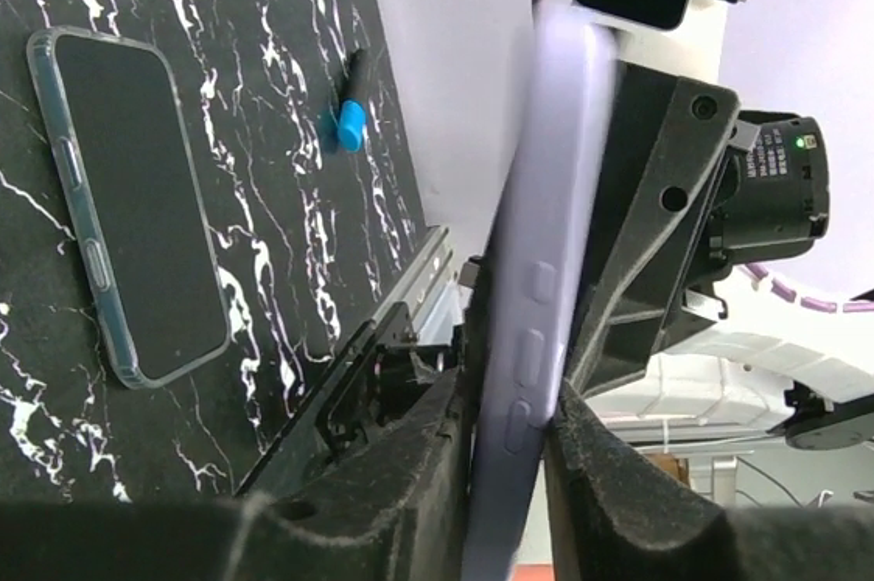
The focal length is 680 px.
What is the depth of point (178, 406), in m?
0.322
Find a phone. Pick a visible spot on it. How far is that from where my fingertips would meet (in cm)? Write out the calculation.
Where the fingertips would meet: at (504, 383), depth ≈ 14.9 cm
Phone: at (103, 80), depth ≈ 28.0 cm
Ahead = object depth − fingertip depth = 28.0 − 14.9 = 13.1 cm
Right of the fingertips ≈ -17.1 cm
Down from the fingertips ≈ -11.2 cm
Total distance = √(ahead² + right² + down²) = √(13.1² + (-17.1)² + (-11.2)²) = 24.3 cm
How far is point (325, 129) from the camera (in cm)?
51.2
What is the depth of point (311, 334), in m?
0.464
